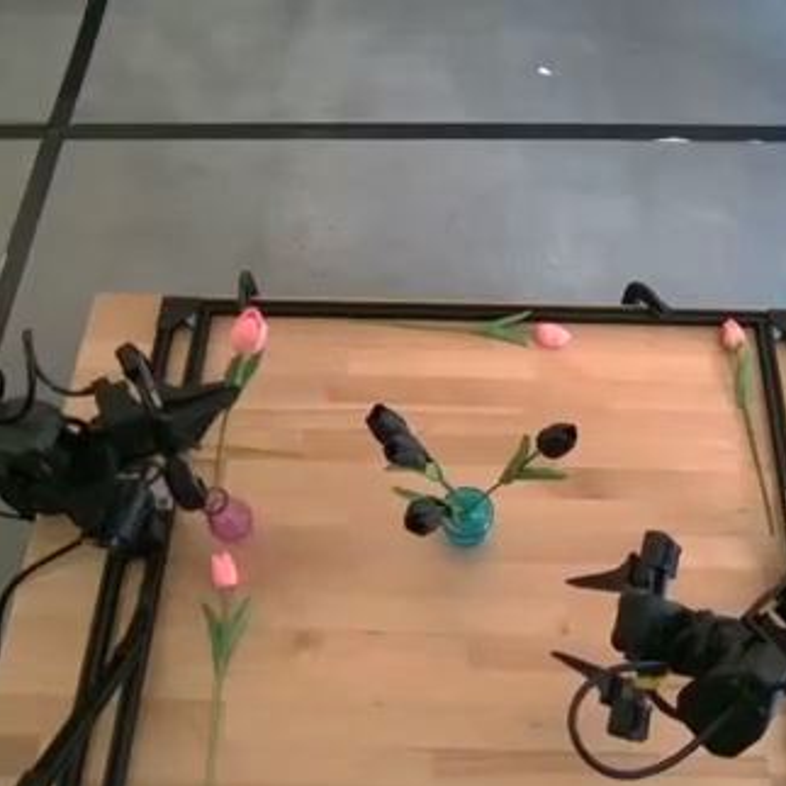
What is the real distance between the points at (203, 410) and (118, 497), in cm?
22.1
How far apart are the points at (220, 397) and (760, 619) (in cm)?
55.3
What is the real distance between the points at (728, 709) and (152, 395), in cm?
62.3
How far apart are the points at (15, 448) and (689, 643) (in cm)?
61.0
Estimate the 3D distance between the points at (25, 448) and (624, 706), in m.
0.57
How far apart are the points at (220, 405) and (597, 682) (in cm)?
46.2
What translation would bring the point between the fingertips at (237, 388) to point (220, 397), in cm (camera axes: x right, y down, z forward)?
-1.4, 1.1, -1.2
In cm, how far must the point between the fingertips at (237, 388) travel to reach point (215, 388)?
2.2
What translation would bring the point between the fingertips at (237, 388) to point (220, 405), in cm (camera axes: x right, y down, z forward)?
-1.4, 1.8, -1.1
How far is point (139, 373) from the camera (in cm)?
81.6
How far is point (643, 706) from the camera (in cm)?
65.8
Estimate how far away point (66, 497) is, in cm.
77.9
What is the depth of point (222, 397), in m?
0.80
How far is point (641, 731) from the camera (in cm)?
65.7
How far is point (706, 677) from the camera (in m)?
0.56
